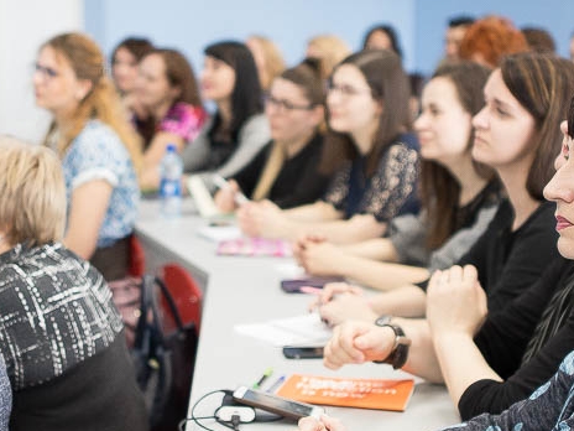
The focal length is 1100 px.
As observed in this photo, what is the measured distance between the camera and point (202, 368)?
93.8 inches

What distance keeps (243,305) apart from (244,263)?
0.59m

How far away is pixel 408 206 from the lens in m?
3.78

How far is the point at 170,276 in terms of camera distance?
3.35 metres

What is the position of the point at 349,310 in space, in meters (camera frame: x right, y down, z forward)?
(0.14, 0.22, 2.60)

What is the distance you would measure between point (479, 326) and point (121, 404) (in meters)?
0.75

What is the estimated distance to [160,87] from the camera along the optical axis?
558 centimetres

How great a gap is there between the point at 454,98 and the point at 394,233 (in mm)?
807

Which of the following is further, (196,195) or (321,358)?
(196,195)

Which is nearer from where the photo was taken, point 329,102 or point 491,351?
point 491,351

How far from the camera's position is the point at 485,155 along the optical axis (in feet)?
8.22

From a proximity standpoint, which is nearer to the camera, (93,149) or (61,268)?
(61,268)

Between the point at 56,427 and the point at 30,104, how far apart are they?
5.14 metres

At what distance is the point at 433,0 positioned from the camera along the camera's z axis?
415 inches

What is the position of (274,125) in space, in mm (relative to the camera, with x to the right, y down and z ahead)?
(-55, -367, 4505)

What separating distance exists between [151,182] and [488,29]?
6.27 ft

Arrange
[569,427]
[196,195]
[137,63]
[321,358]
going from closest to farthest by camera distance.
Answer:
1. [569,427]
2. [321,358]
3. [196,195]
4. [137,63]

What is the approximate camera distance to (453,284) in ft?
7.47

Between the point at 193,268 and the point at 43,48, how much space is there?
41.3 inches

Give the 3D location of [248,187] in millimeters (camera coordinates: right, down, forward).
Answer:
(-179, -126, 4998)

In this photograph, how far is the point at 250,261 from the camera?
3.59 m

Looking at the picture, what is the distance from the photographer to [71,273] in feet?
7.23

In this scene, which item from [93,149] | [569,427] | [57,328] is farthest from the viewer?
[93,149]
